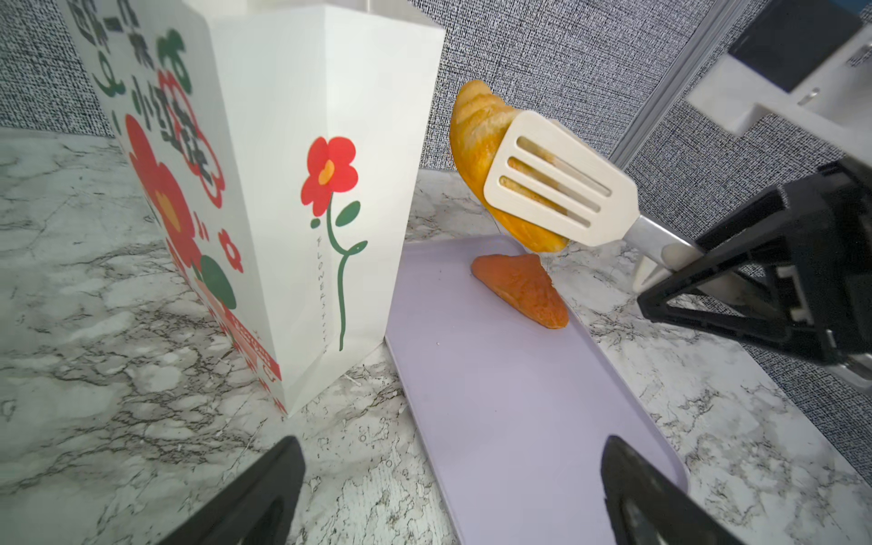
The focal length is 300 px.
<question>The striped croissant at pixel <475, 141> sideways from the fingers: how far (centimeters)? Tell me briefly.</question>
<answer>About 1.8cm right.</answer>
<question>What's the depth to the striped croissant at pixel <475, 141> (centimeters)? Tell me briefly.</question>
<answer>Approximately 18.2cm.</answer>
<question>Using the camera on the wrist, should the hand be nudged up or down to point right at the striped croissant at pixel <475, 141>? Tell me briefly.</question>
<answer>Up, in the image.</answer>
